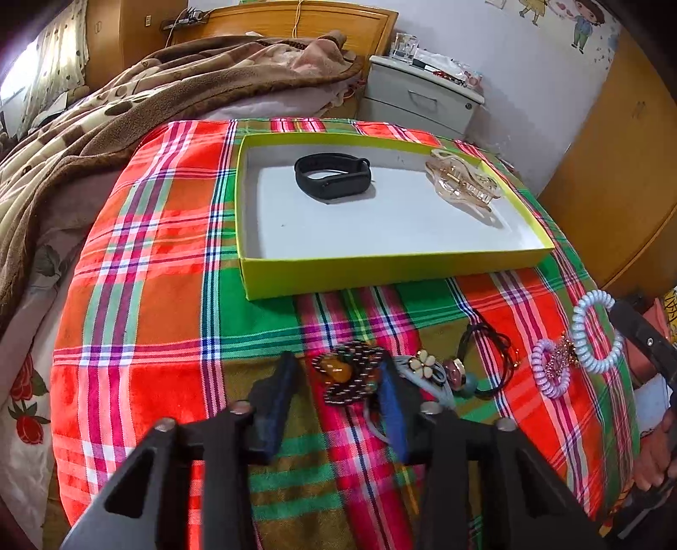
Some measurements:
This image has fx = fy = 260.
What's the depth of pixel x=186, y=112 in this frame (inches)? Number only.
12.1

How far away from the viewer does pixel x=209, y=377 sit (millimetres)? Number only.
111

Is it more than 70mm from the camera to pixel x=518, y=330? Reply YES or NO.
YES

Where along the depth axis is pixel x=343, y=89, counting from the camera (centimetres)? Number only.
67.2

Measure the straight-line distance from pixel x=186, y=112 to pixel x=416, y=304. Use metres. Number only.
0.453

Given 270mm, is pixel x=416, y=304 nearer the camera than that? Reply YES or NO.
YES

